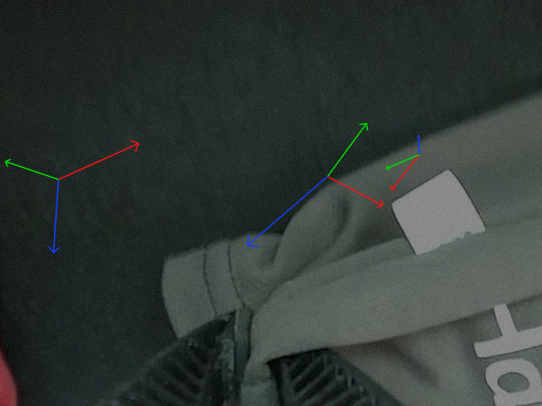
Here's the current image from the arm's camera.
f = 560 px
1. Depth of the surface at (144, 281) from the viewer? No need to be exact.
17 cm
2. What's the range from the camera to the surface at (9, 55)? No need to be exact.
17 cm
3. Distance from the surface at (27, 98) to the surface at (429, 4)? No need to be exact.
12 cm
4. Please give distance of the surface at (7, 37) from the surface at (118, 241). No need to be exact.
7 cm
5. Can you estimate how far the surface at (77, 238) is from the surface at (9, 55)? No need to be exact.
6 cm
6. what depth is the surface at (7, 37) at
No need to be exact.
17 cm
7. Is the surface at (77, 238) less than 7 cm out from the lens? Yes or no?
no
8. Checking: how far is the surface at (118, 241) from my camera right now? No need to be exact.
17 cm
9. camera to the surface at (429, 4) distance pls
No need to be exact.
15 cm
